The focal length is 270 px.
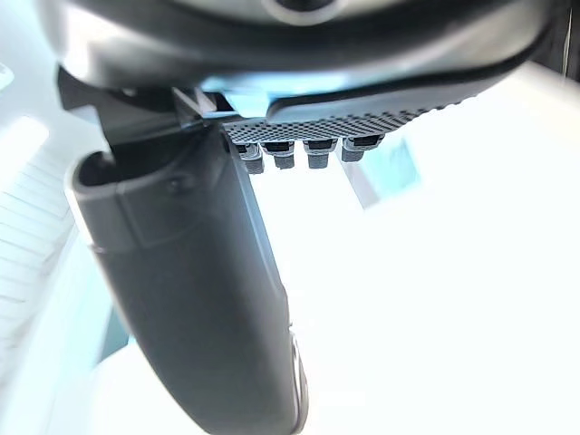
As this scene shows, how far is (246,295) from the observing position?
0.203 feet

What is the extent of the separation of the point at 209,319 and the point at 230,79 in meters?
0.047

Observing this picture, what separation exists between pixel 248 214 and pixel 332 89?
0.101 ft

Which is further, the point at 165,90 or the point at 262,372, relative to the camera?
the point at 262,372

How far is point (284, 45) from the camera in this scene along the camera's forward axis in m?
0.042

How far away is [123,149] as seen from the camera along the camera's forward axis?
0.163ft

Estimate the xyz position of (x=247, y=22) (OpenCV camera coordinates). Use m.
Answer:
(-0.007, -0.029, 0.039)

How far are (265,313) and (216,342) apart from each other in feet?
0.041

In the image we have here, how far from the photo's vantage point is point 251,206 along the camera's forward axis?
0.209 feet

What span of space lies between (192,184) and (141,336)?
34 mm

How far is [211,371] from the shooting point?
6.4 centimetres

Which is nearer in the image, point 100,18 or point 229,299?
point 100,18

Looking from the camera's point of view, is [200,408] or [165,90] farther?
[200,408]

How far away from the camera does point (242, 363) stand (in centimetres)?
6.6

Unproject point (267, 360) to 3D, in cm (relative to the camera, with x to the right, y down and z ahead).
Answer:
(-0.7, 3.5, 7.0)

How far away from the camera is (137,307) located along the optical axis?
0.054 metres

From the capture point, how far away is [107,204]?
0.151 ft

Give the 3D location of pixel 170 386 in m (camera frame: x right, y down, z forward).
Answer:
(-0.029, 0.038, 0.064)

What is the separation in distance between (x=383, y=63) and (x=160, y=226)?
4.8 centimetres

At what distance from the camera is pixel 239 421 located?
0.238 feet
